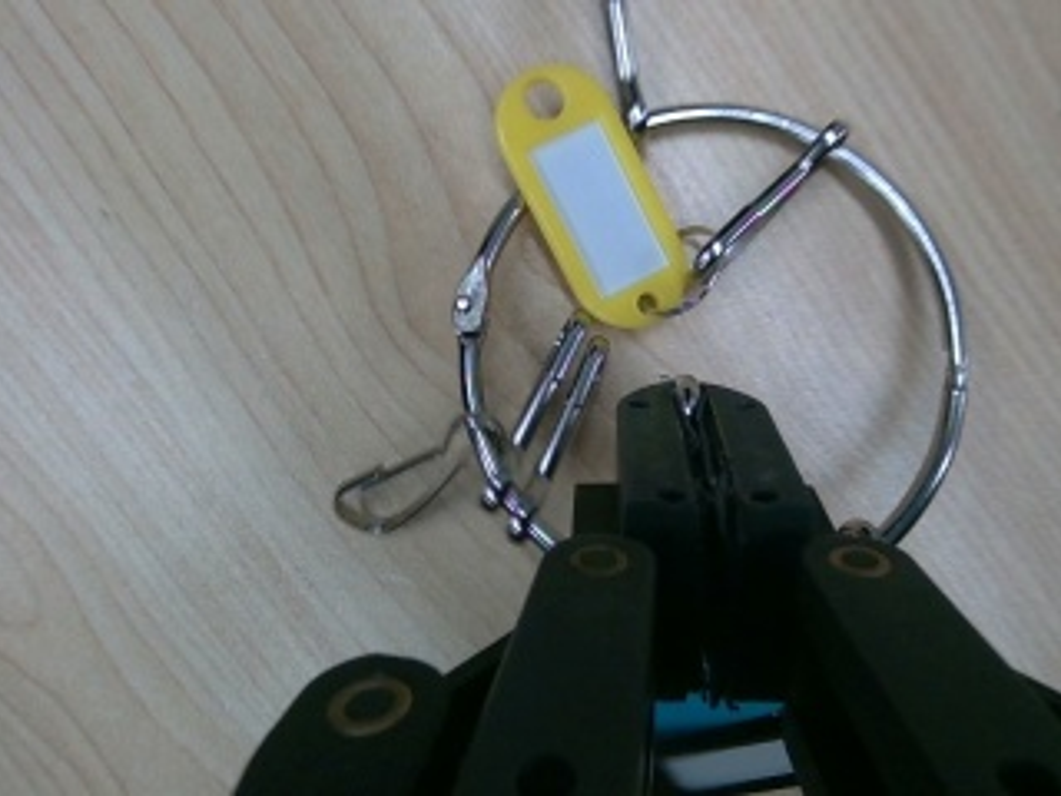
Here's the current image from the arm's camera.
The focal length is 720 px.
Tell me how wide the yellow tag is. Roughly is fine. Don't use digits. Two centimetres
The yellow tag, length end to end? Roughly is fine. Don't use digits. Five centimetres
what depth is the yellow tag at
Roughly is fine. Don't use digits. Thirteen centimetres
